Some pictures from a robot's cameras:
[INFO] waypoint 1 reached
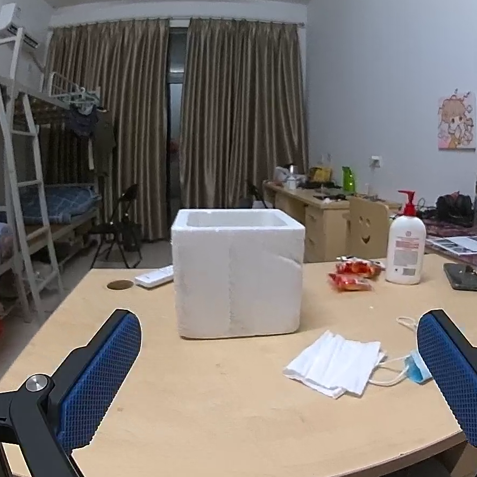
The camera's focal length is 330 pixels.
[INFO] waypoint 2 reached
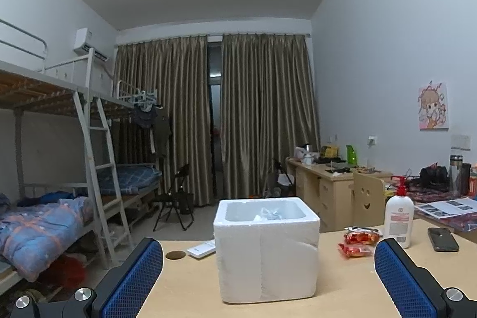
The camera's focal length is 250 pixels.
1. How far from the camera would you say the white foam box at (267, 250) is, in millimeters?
405 millimetres
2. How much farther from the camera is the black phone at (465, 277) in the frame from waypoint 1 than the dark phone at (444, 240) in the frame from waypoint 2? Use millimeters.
88 millimetres
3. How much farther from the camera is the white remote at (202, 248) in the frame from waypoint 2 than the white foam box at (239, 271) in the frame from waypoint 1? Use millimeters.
194 millimetres
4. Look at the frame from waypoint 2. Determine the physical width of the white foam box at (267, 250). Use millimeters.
174 millimetres
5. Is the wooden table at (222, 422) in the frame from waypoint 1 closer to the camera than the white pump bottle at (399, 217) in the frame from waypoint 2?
yes
